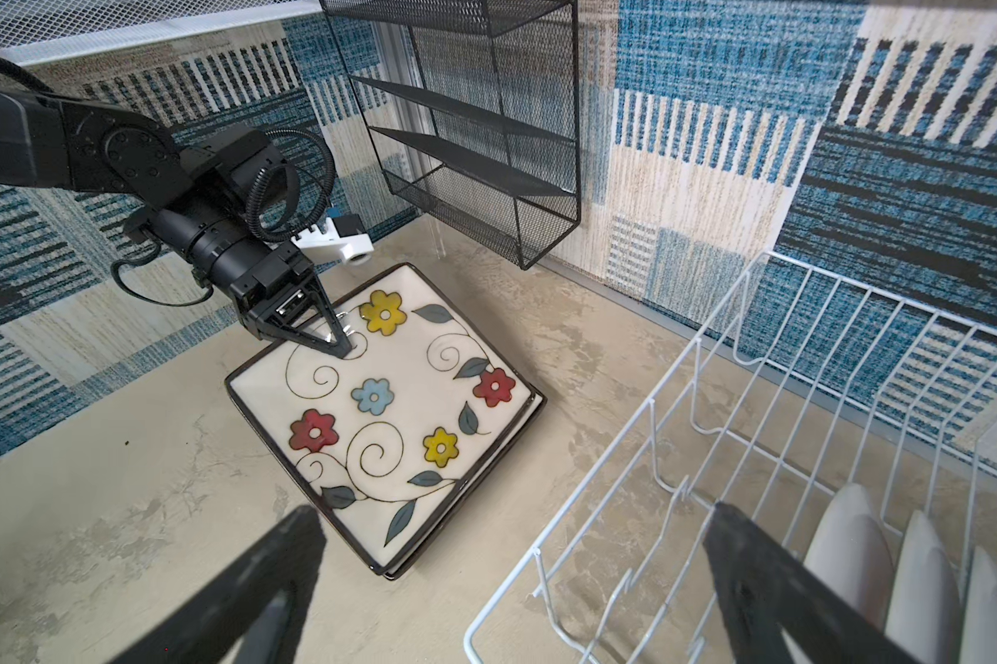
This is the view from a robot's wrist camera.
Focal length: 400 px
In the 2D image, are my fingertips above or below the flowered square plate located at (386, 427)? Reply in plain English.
In the 2D image, the fingertips are below the flowered square plate located at (386, 427).
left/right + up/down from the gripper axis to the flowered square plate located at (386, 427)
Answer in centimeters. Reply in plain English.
Aligning the claw with the flowered square plate located at (386, 427) in the gripper's frame takes 13.2 centimetres left and 19.0 centimetres down.
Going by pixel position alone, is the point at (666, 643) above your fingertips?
No.
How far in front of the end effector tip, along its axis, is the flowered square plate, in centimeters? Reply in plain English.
Along the tool axis, the flowered square plate sits beyond the tool tip by 24.3 centimetres.
